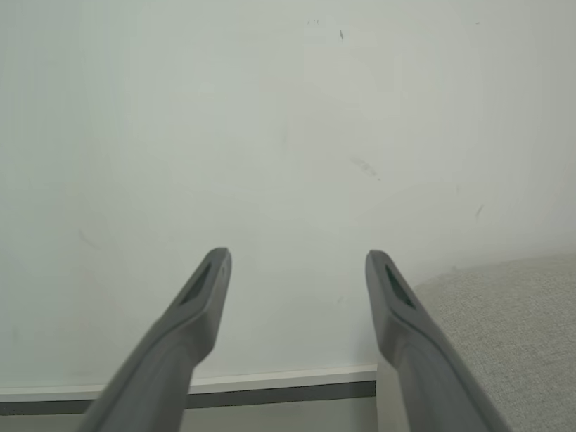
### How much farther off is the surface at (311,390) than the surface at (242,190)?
125 millimeters, approximately.

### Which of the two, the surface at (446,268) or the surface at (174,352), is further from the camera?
It would be the surface at (446,268).

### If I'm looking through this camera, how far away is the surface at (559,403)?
201 millimeters.

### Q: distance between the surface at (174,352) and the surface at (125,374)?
roughly 11 millimeters

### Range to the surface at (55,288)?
The surface at (55,288) sits about 566 millimeters away.

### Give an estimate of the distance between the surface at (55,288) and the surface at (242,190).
They're about 364 millimeters apart.

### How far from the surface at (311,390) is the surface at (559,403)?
Roughly 480 millimeters in a straight line.

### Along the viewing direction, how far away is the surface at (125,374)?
It's roughly 66 millimeters from the lens.

